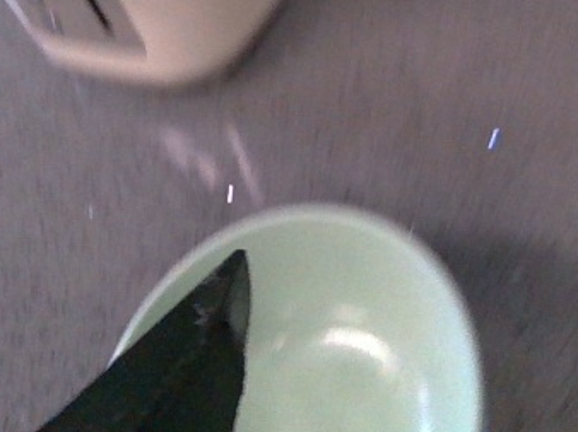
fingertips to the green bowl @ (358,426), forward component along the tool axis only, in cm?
9.3 centimetres
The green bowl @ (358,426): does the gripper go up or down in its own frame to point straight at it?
Down
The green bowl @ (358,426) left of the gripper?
Yes
